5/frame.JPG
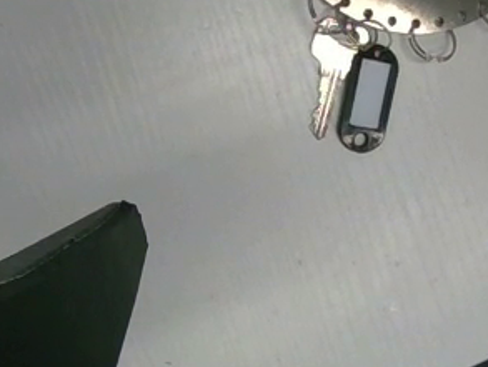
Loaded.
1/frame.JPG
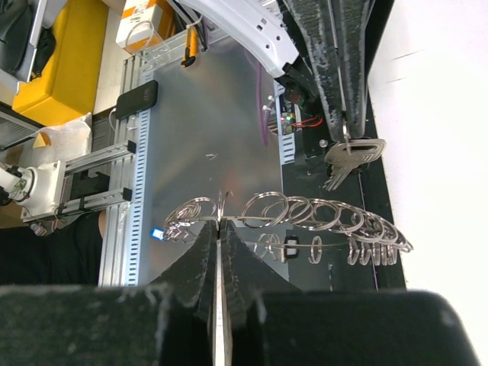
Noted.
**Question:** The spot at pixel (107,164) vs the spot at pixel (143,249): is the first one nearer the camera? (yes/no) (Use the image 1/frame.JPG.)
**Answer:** no

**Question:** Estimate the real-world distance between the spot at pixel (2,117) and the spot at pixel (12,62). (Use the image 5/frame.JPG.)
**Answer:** 0.9 inches

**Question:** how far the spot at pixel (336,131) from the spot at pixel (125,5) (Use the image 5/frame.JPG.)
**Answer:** 4.1 inches

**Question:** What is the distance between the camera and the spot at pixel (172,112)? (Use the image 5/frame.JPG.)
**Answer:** 12.2 inches

